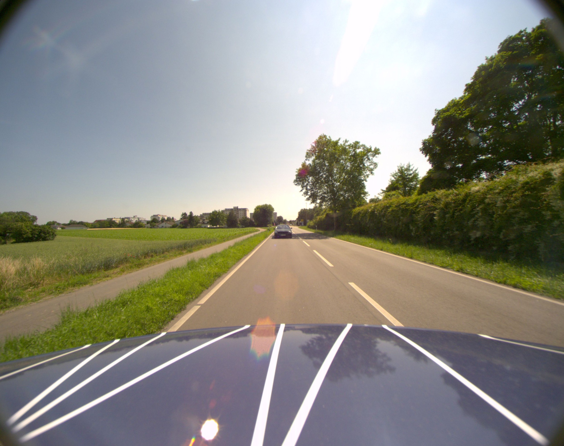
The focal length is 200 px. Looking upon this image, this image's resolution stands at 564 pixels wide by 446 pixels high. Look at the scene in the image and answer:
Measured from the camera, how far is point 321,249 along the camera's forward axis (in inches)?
484

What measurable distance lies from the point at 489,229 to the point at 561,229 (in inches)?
70.2

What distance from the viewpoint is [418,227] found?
1111cm

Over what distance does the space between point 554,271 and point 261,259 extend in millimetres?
9071

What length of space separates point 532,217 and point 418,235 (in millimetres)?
5371

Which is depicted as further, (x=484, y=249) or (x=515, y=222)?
(x=484, y=249)

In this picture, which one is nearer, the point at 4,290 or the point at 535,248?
the point at 535,248

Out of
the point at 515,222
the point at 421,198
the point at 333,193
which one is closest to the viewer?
the point at 515,222

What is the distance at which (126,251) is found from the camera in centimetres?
1357

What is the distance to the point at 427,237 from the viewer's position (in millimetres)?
10477

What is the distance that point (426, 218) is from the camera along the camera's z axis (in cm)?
1026

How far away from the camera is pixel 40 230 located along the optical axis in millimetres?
36660

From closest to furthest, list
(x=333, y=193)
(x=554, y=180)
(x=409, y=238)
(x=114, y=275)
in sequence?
(x=554, y=180) < (x=114, y=275) < (x=409, y=238) < (x=333, y=193)

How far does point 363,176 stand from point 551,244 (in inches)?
1002

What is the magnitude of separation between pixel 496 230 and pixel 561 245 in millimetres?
1552

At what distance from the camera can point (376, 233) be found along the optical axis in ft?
53.8

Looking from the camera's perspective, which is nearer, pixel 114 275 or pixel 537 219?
pixel 537 219

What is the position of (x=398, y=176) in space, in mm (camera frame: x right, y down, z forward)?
(13990, -5928, 24000)

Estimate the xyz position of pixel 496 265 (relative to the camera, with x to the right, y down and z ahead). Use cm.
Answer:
(679, 128, 630)

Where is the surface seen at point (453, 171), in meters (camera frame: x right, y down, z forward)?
(11.17, -3.54, 13.01)

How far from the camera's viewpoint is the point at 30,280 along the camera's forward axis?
7.99 meters

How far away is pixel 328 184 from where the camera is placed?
104ft

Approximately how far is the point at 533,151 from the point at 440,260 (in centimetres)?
809
